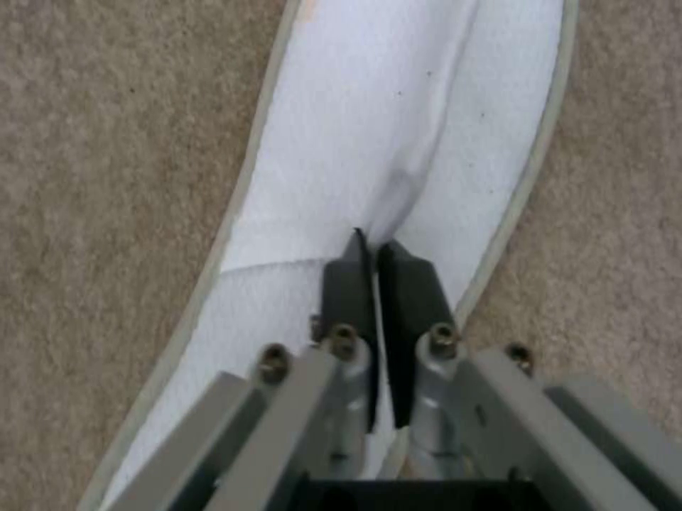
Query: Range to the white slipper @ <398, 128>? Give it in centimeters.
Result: 15.4 centimeters
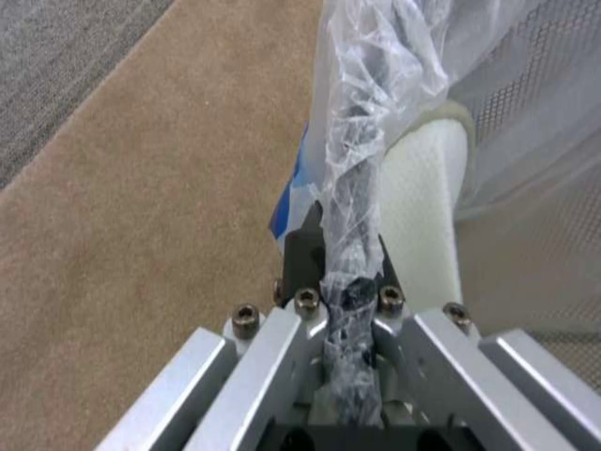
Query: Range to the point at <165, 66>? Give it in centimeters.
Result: 50.2 centimeters
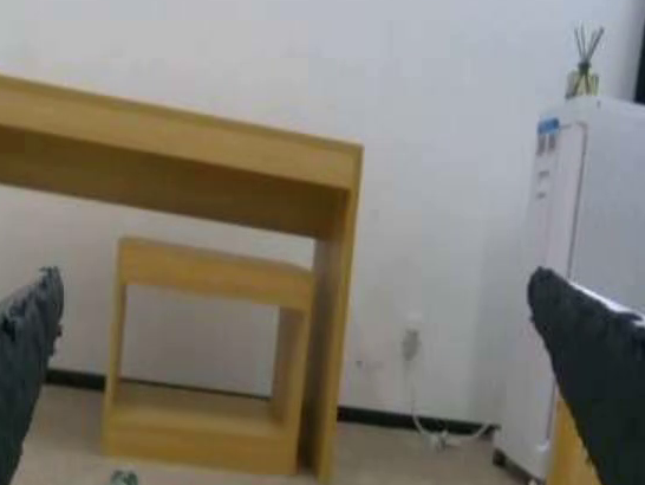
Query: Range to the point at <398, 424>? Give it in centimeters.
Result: 231.8 centimeters
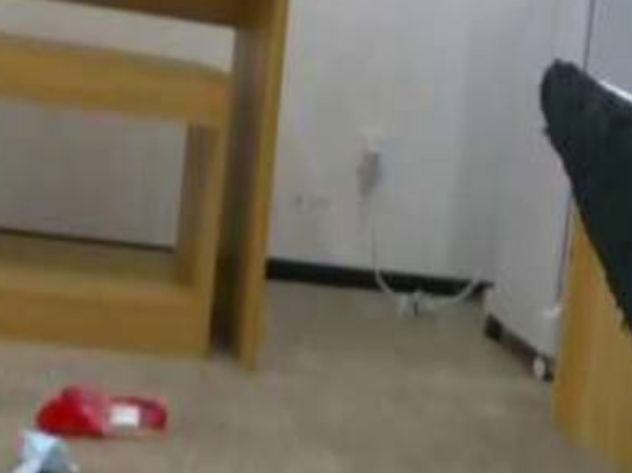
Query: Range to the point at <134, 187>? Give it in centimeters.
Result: 211.3 centimeters
